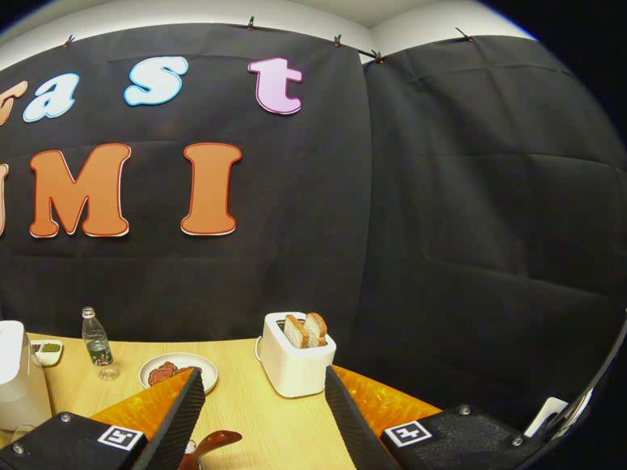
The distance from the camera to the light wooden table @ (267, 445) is 0.323 meters.
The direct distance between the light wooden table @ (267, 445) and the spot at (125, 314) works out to 0.621 meters.
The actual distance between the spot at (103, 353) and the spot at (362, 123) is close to 1.158 meters.
